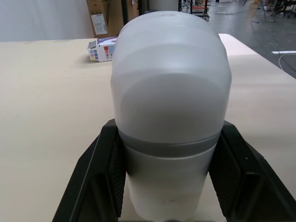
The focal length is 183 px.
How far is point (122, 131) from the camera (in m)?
0.07
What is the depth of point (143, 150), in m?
0.07
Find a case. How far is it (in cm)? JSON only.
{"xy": [171, 92], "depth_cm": 5.7}
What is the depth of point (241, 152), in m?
0.06
